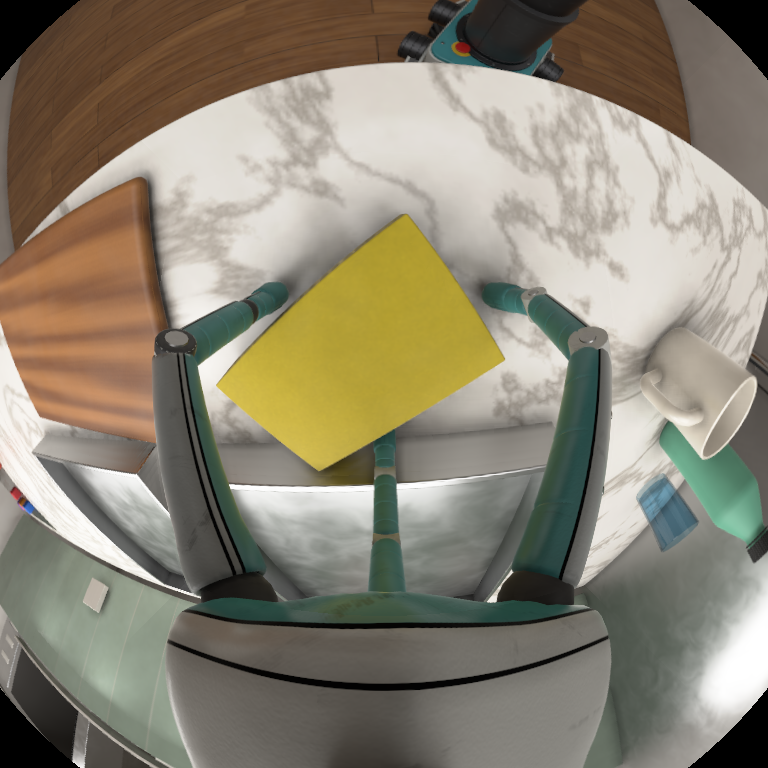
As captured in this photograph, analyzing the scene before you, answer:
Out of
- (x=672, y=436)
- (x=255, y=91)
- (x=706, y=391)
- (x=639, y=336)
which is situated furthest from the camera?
(x=672, y=436)

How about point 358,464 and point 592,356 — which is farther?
point 358,464

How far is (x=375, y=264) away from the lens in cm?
12.2

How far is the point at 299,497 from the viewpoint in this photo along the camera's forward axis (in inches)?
10.10

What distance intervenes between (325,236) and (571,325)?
0.421ft

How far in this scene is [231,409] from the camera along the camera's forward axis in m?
0.209

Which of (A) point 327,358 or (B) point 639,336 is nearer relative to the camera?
(A) point 327,358

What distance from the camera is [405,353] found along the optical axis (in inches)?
5.74

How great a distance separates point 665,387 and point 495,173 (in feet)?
0.683

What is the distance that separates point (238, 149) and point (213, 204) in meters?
0.036

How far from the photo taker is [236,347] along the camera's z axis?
18.1 centimetres

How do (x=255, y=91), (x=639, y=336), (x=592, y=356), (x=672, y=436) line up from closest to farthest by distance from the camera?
(x=592, y=356) → (x=255, y=91) → (x=639, y=336) → (x=672, y=436)

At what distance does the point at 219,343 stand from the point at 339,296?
58mm

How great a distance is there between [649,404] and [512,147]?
10.47 inches

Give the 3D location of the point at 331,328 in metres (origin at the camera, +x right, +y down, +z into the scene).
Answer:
(-0.025, -0.027, 0.138)

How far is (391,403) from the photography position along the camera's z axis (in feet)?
0.532

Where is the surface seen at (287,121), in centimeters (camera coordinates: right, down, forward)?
(-5.1, -14.0, 10.7)

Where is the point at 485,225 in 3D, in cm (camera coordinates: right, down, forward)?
(5.6, -8.8, 14.1)

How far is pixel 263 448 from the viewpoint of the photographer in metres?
0.222

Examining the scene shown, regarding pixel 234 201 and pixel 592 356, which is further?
pixel 234 201

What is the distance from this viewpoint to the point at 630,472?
271 millimetres

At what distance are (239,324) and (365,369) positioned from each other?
6.7 cm

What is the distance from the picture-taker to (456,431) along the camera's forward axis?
0.221 meters
